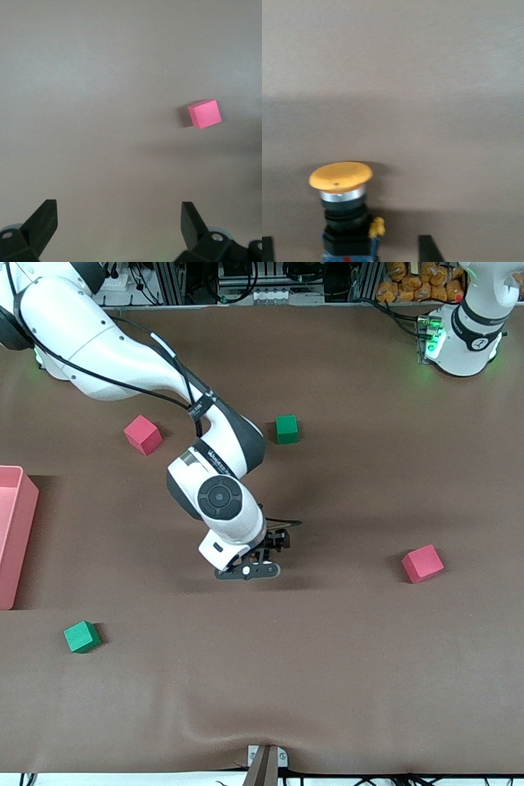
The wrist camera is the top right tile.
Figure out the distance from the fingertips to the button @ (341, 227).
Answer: 0.009 metres
